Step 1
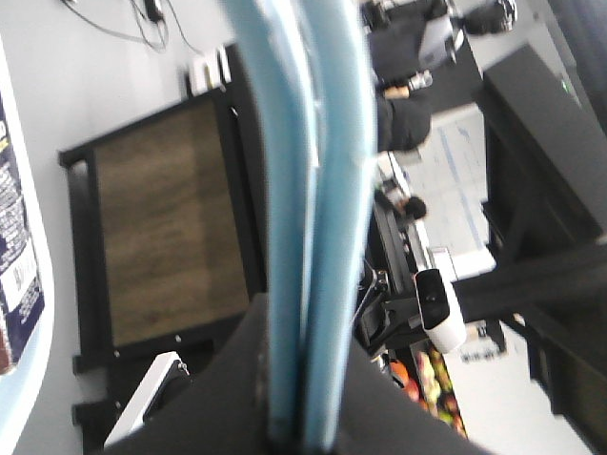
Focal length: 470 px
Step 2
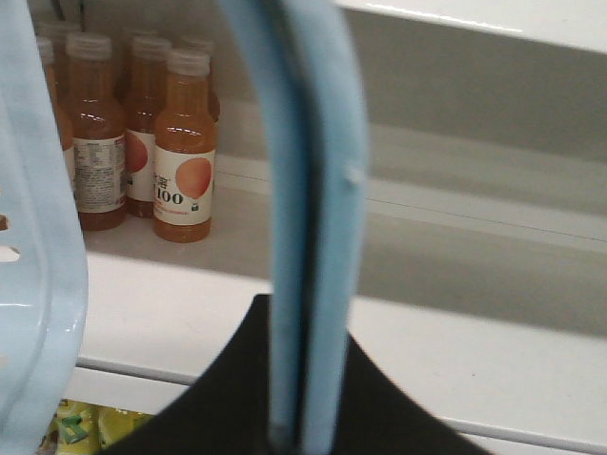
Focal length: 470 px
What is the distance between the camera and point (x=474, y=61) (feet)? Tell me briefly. Point (x=474, y=61) sits about 2 ft away.
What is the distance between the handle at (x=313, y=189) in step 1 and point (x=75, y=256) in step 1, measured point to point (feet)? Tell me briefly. I get 5 ft.
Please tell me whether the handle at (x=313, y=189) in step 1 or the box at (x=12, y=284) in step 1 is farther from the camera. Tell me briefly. My answer is the box.
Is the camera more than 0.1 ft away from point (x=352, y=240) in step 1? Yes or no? Yes
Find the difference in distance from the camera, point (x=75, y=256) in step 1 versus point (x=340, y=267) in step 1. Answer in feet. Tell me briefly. Point (x=75, y=256) in step 1 sits 4 ft further back.
